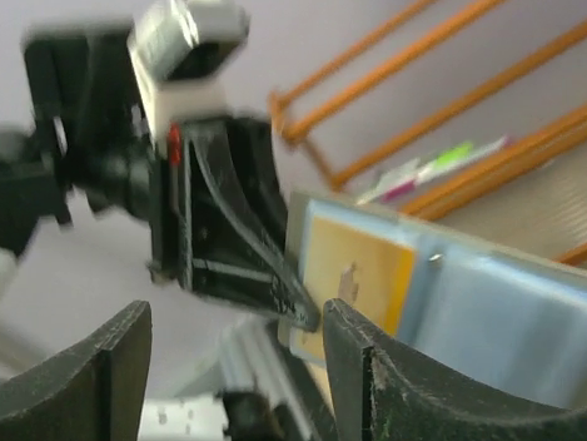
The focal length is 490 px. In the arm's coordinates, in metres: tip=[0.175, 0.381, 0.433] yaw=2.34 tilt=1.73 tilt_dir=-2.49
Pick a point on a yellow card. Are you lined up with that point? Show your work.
Yellow card: pixel (363, 276)
Where the gripper would land if lowered straight down: below the picture
Gap right in the picture ≈ 0.018 m
Gap up in the picture ≈ 0.070 m
Picture right, in the arm's axes = (cos(yaw), sin(yaw)) = (cos(2.34), sin(2.34)) = (-0.696, 0.718)
Picture up, in the arm's axes = (-sin(yaw), cos(yaw)) = (-0.718, -0.696)
Move = gap right * picture right + gap up * picture up = 0.018 * (-0.696, 0.718) + 0.070 * (-0.718, -0.696) = (-0.063, -0.036) m
Target = tip + move = (0.175, 0.381) + (-0.063, -0.036) = (0.112, 0.345) m
Length of the move = sqrt((-0.063)^2 + (-0.036)^2) = 0.073 m
Lined up (within 0.02 m)? 0.073 >= 0.02, so no
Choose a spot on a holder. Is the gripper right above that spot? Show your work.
Holder: pixel (507, 311)
Where the gripper would land if lowered straight down: below the picture
Gap right in the picture ≈ 0.066 m
Gap up in the picture ≈ 0.034 m
Picture right, in the arm's axes = (cos(yaw), sin(yaw)) = (cos(2.34), sin(2.34)) = (-0.696, 0.718)
Picture up, in the arm's axes = (-sin(yaw), cos(yaw)) = (-0.718, -0.696)
Move = gap right * picture right + gap up * picture up = 0.066 * (-0.696, 0.718) + 0.034 * (-0.718, -0.696) = (-0.070, 0.024) m
Target = tip + move = (0.175, 0.381) + (-0.070, 0.024) = (0.105, 0.405) m
Length of the move = sqrt((-0.070)^2 + 0.024^2) = 0.074 m
Lined up (within 0.02 m)? 0.074 >= 0.02, so no
